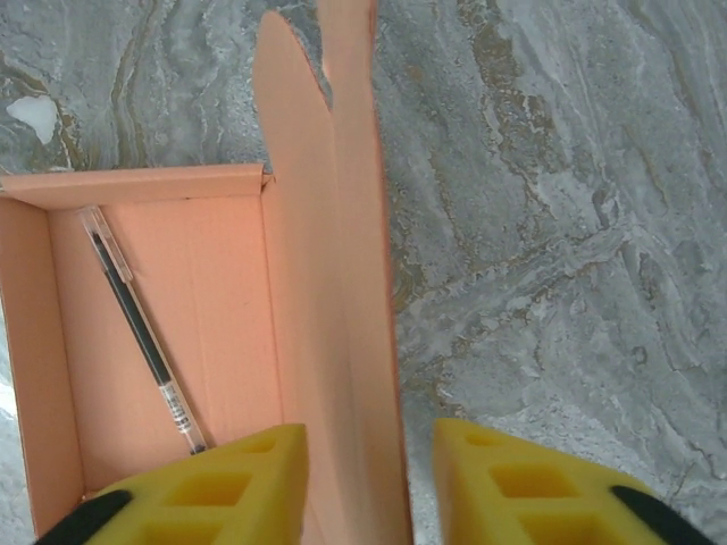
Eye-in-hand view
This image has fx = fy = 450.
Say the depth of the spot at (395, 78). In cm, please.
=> 24.7
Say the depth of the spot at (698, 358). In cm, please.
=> 31.5
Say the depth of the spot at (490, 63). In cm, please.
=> 26.1
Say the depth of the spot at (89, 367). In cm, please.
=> 21.3
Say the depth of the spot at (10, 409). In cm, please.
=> 20.8
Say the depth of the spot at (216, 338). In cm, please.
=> 22.8
